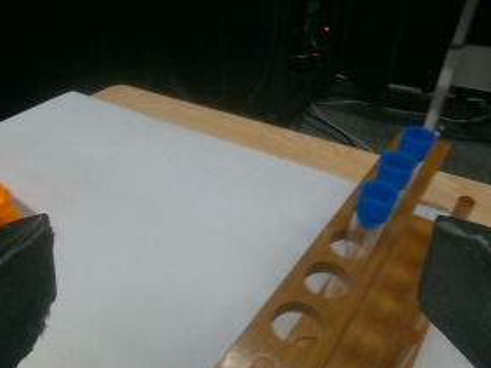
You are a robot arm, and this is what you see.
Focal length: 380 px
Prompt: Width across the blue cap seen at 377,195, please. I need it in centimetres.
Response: Around 1.4 cm across.

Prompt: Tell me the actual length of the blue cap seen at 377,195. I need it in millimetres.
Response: close to 22 mm

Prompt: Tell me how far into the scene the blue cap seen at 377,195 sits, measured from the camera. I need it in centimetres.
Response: That's 17.2 cm.

